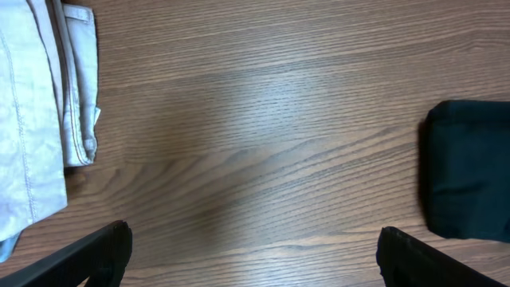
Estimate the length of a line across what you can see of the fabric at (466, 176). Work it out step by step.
Physical size ~ 16.7 cm
Opposite edges: (466, 100), (466, 237)
Apparent size = 237 - 100 = 137 px
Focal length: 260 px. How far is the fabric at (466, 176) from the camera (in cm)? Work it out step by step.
Distance from the camera = focal length * physical size / apparent size = 260 * 16.7 / 137 = 31.7 cm
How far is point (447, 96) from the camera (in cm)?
32.2
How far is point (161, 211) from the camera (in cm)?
30.3
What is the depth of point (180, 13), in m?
0.29
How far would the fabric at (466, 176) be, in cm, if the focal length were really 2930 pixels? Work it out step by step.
Distance from the camera = focal length * physical size / apparent size = 2930 * 16.7 / 137 = 357.2 cm
